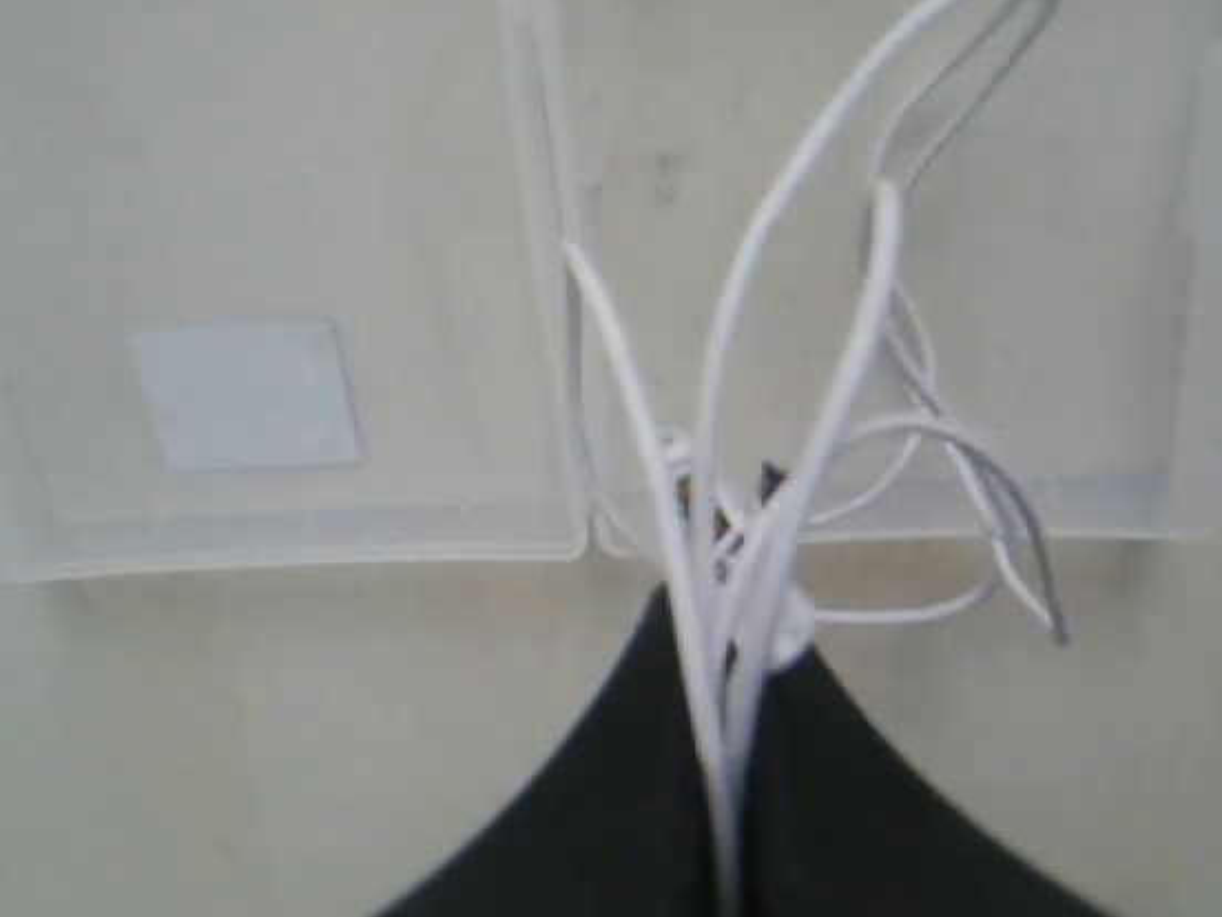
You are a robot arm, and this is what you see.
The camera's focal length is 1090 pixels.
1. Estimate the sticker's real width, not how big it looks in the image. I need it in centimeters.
3.1 cm
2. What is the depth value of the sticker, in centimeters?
17.2 cm
